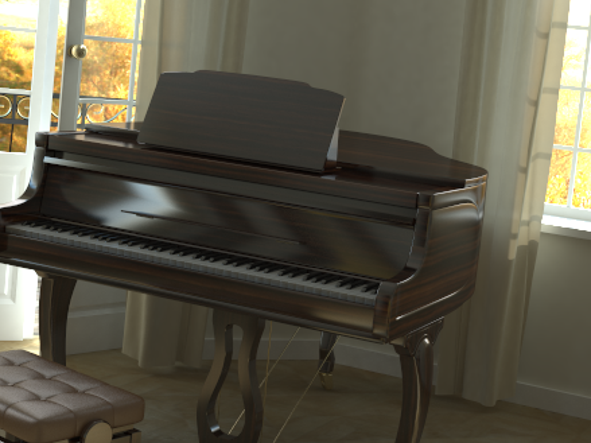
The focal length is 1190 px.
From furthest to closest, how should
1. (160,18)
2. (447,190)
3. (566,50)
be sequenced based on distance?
(566,50) > (160,18) > (447,190)

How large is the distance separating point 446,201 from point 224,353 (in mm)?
1064

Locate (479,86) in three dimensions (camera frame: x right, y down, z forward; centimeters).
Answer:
(84, -61, 538)

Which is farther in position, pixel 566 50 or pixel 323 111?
pixel 566 50

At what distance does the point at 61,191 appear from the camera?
4.23 m

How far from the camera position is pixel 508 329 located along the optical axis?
5347mm

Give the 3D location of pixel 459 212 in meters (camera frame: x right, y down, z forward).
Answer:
(0.53, -0.03, 3.82)

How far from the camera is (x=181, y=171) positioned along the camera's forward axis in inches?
160

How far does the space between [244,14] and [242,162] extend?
1578 millimetres

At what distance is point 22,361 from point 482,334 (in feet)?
8.09

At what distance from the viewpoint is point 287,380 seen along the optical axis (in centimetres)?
561

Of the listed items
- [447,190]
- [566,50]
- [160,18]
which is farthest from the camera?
[566,50]

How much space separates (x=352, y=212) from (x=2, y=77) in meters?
2.56

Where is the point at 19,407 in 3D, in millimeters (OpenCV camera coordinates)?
(-709, 477, 3176)

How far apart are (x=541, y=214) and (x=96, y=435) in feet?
8.79

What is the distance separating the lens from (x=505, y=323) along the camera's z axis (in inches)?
210

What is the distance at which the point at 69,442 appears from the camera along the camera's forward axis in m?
3.19

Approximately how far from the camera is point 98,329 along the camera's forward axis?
19.0ft

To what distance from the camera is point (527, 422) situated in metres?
5.29

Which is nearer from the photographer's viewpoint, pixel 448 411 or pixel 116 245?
pixel 116 245

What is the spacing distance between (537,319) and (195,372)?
160 cm

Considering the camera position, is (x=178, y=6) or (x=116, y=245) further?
(x=178, y=6)

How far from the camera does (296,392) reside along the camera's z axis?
5430 millimetres
